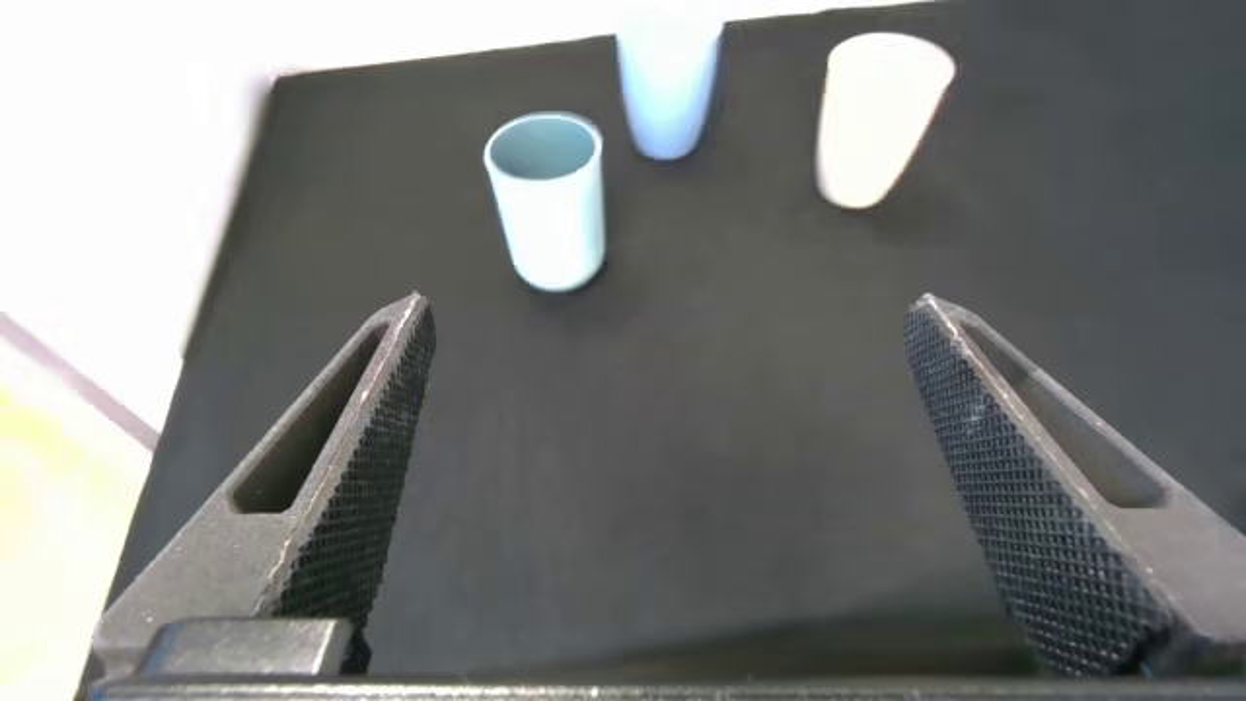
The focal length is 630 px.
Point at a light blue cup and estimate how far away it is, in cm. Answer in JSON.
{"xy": [668, 45], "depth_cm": 44.3}
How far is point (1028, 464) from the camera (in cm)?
8.9
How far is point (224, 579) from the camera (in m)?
0.07
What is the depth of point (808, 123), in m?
0.55
